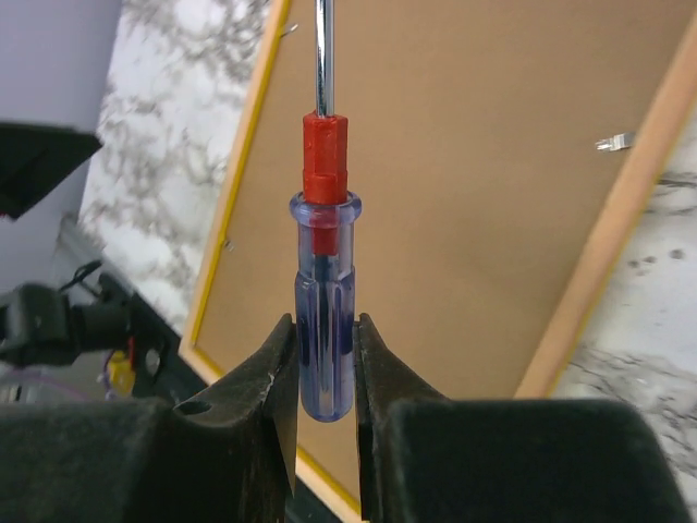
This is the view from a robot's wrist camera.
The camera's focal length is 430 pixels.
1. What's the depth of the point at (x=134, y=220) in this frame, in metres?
approximately 0.574 m
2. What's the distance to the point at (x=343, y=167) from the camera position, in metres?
approximately 0.114 m
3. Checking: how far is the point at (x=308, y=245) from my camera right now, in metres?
approximately 0.119 m
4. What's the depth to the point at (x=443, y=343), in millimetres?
approximately 285 mm
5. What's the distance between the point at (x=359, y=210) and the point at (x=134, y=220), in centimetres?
approximately 54.4 cm
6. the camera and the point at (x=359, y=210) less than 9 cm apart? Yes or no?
no
